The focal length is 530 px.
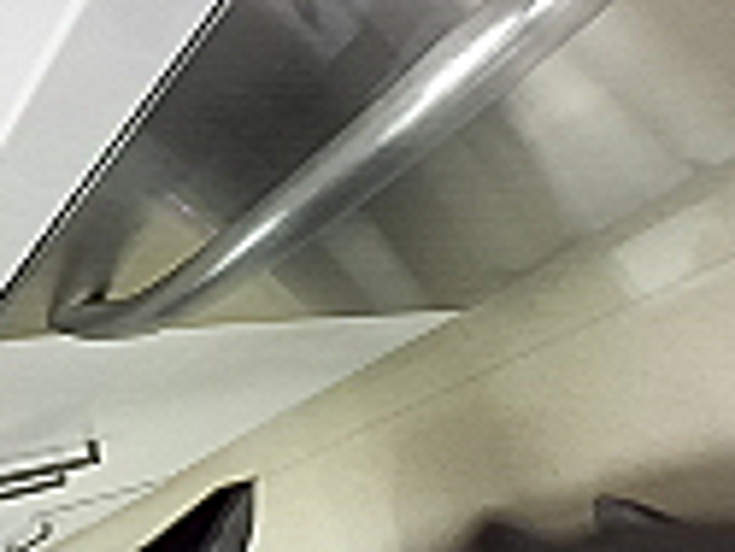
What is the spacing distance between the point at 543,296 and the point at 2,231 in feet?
2.75

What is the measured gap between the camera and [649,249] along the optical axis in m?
0.84

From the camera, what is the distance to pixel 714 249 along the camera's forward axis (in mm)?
794

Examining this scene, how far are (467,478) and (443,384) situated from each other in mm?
174

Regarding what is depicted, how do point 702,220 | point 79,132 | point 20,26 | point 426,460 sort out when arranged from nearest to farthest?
point 20,26 < point 79,132 < point 702,220 < point 426,460

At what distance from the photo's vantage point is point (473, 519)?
3.192ft

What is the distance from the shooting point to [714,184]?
31.38 inches

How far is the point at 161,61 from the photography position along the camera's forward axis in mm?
190

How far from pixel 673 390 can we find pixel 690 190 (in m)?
0.30

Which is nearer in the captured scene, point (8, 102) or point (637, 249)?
point (8, 102)

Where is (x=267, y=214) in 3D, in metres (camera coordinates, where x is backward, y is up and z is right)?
(-0.225, 0.027, -0.043)

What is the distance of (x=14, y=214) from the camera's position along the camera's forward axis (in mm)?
223

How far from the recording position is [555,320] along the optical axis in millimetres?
912

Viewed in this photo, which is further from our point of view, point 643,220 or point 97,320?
point 643,220

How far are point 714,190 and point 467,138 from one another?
614mm

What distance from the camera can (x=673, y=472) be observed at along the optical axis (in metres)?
0.81

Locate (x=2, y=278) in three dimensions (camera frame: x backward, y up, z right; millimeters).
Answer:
(-261, -1, -184)
